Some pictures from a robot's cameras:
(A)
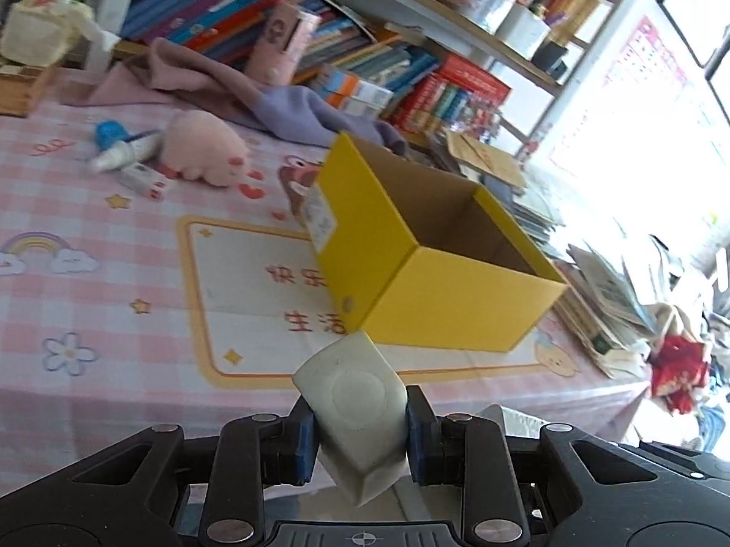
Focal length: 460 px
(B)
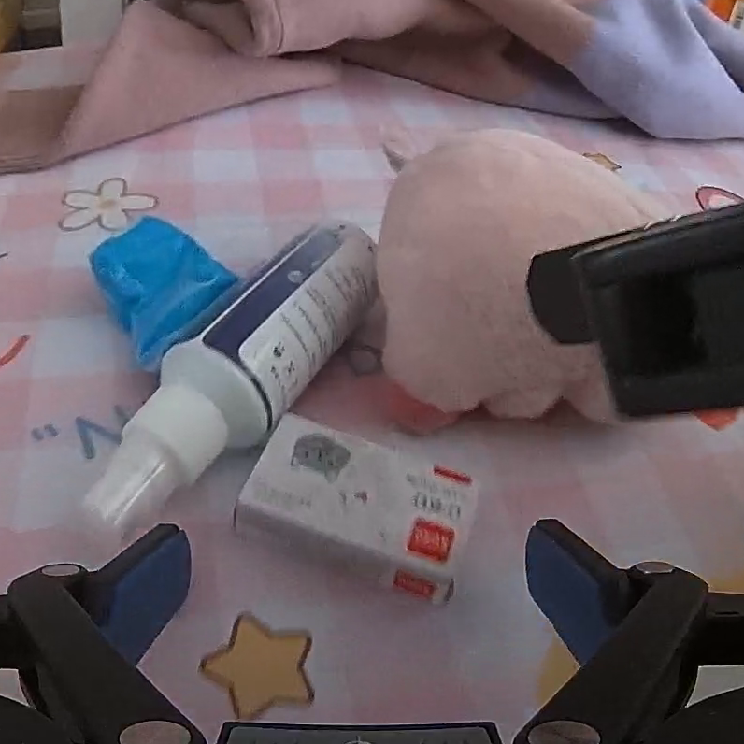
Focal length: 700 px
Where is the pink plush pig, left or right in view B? right
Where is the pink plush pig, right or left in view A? left
